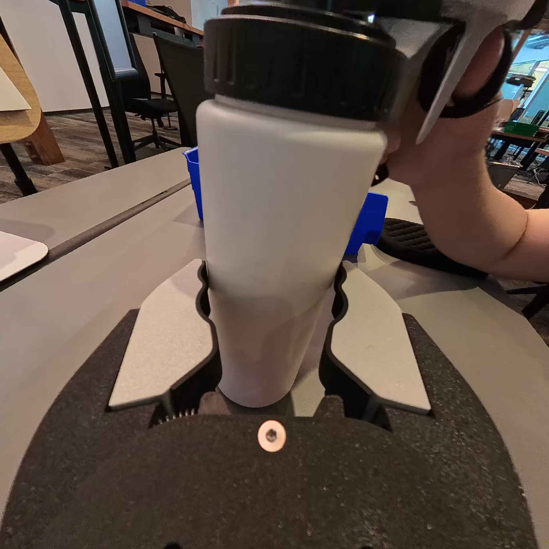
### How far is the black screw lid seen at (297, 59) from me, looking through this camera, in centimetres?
About 5.5 cm from the camera.

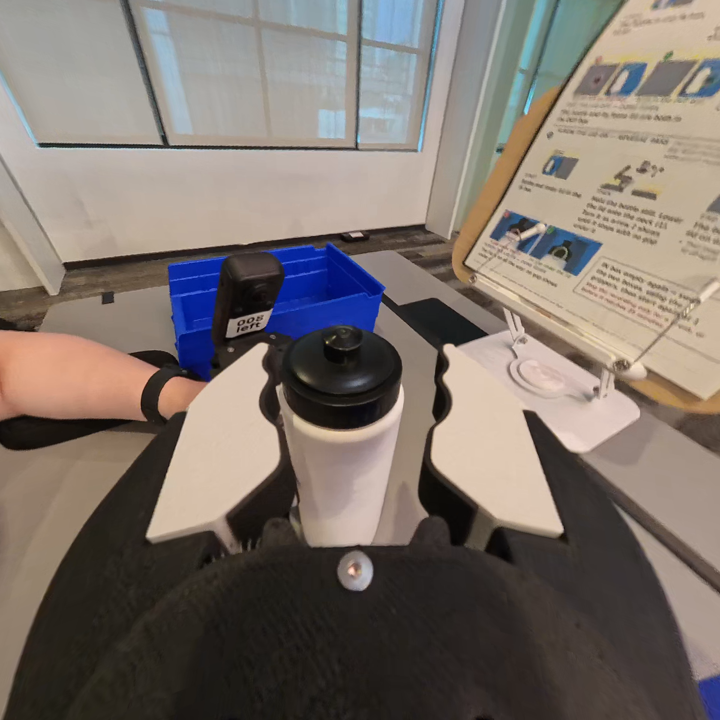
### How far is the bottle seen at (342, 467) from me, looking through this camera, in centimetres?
About 16.8 cm from the camera.

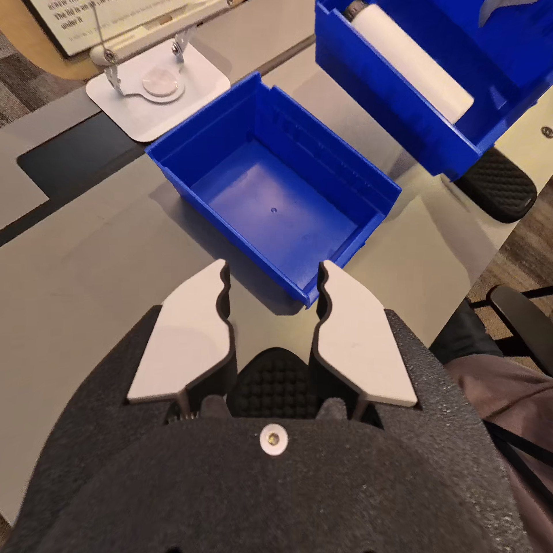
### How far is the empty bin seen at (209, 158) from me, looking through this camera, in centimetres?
About 38.9 cm from the camera.

